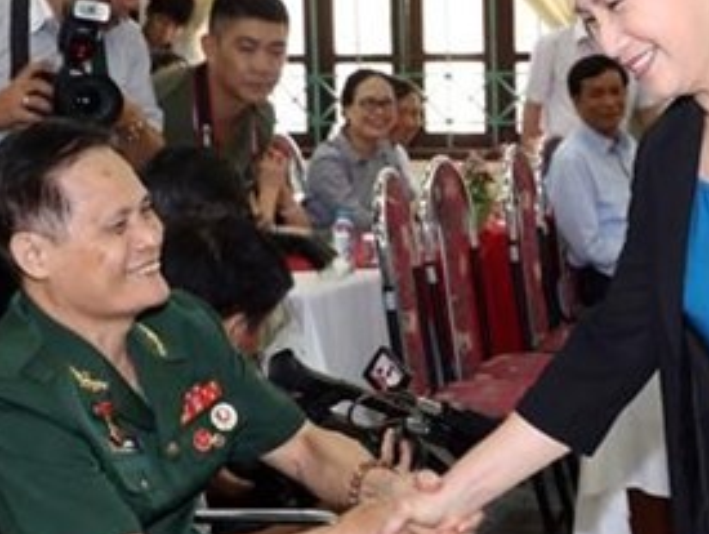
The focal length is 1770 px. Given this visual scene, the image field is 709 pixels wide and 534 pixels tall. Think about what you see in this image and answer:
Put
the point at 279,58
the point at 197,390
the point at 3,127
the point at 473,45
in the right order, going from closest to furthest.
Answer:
the point at 197,390, the point at 3,127, the point at 279,58, the point at 473,45

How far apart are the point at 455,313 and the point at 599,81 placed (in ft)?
2.46

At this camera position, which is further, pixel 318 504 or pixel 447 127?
pixel 447 127

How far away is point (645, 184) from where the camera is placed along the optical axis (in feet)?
6.08

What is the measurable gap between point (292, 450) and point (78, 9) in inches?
53.1

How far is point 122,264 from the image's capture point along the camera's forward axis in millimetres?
2093

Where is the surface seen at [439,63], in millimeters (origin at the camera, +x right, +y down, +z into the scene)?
(388, -926, 8186)

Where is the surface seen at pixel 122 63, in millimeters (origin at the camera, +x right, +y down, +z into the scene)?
(-494, -432, 3810)

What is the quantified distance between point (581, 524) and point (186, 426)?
6.06 feet

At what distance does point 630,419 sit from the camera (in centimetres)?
378

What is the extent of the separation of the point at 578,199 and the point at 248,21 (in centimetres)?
104

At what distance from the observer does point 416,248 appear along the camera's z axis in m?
4.38

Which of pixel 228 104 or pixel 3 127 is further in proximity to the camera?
pixel 228 104

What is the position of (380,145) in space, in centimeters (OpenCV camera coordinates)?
(8, -38, 566)

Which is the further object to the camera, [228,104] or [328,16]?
[328,16]

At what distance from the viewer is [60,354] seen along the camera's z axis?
2074 mm

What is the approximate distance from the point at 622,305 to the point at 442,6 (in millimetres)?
6330

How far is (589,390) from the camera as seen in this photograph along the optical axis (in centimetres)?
198

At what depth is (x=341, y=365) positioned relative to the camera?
13.7 feet

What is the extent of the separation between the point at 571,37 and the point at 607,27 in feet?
17.2

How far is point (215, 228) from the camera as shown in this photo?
101 inches

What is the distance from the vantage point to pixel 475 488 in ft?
6.80

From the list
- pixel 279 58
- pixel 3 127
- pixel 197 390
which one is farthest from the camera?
pixel 279 58
